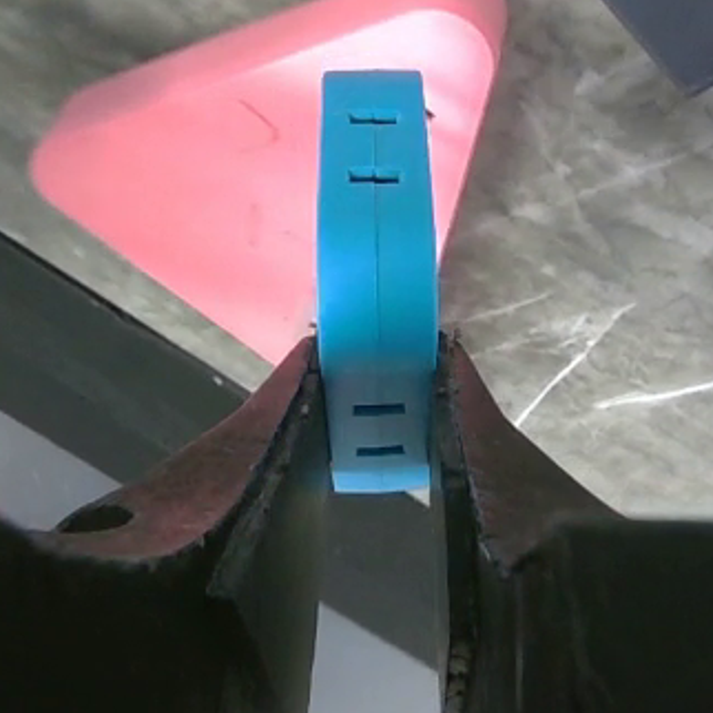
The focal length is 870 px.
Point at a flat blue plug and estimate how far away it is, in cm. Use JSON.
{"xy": [375, 277], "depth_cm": 11.9}
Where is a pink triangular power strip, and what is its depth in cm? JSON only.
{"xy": [253, 167], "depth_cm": 22.7}
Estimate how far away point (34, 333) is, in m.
0.377
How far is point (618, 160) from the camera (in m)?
0.235
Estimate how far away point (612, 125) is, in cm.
22.9
